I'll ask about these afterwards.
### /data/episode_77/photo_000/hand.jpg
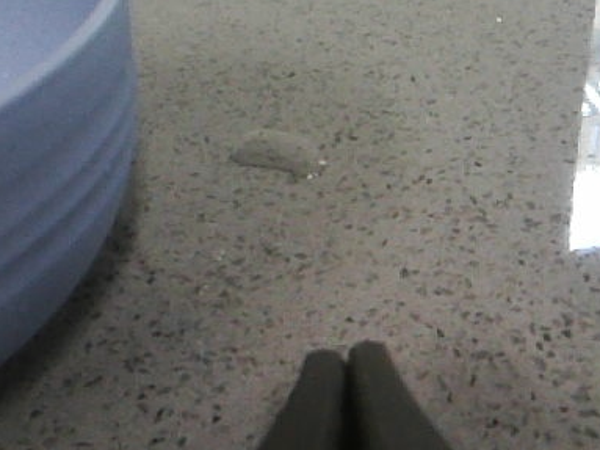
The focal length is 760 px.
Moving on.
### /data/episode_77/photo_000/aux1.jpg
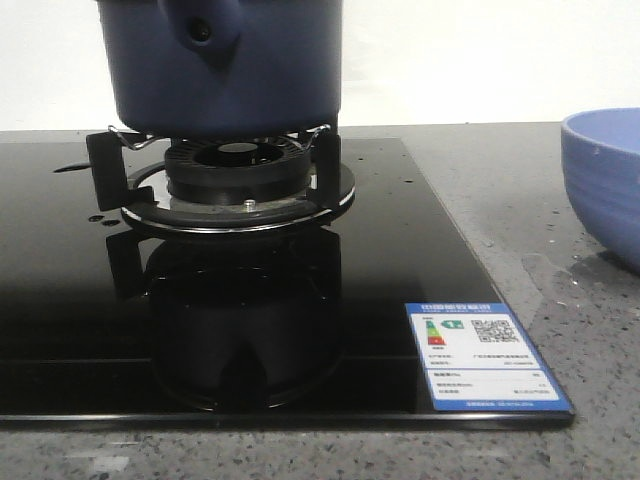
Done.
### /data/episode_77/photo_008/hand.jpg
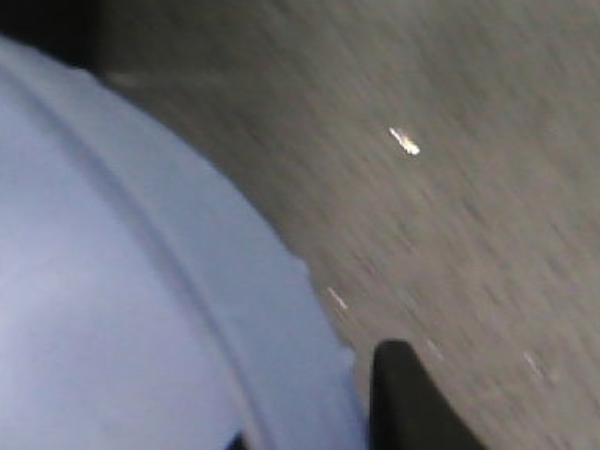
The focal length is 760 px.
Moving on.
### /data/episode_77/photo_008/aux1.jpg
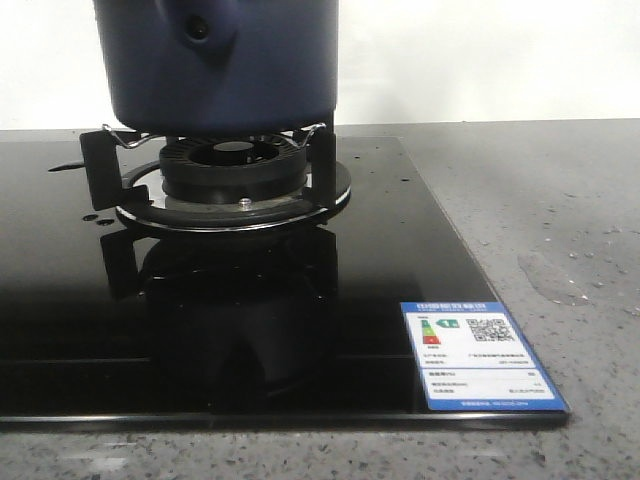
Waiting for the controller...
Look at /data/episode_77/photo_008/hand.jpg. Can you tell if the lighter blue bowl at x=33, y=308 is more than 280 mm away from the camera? no
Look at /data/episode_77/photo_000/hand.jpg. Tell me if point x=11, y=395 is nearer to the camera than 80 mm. no
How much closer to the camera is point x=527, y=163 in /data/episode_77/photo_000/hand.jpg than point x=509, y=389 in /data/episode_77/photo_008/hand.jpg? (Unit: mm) 74
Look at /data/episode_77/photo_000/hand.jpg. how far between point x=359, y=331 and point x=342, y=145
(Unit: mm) 75
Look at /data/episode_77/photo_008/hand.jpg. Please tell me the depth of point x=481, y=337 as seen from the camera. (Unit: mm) 287
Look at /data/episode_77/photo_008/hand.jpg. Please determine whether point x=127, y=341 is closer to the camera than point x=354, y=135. yes
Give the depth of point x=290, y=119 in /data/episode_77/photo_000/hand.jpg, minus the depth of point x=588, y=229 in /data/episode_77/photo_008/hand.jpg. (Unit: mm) -42
